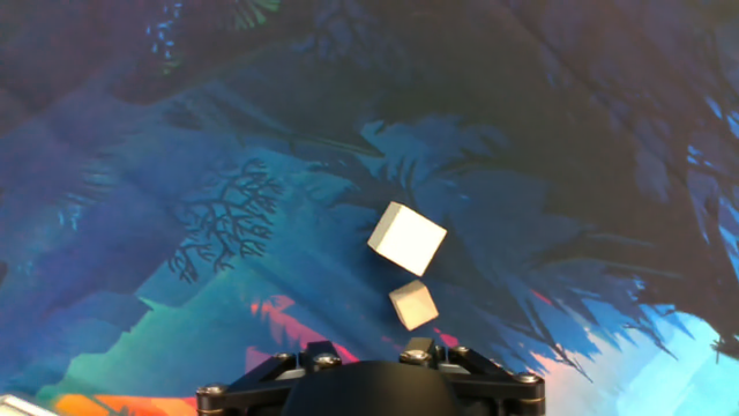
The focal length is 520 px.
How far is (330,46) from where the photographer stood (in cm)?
30.4

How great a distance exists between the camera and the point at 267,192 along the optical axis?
30.4cm

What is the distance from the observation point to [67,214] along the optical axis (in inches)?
11.24

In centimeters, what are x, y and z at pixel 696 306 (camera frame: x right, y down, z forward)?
(22.4, 6.3, 36.3)

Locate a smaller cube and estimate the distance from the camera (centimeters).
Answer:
(413, 305), 30.6 centimeters

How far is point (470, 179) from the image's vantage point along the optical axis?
0.326 m

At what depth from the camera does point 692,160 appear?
35.2cm

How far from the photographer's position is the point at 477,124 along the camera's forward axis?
0.324 metres

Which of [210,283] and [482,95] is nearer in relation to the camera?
[210,283]

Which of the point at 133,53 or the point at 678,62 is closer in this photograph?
the point at 133,53

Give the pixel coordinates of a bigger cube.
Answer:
(407, 238)

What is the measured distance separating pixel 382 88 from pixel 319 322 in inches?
5.75

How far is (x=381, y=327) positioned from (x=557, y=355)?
12.1 cm

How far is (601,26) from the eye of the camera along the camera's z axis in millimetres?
332

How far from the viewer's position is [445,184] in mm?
323

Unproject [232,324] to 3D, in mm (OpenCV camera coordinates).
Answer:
(-83, 64, 307)

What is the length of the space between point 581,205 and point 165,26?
273mm

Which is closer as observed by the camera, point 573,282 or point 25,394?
point 25,394

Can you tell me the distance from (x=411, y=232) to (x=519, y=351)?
0.120 metres
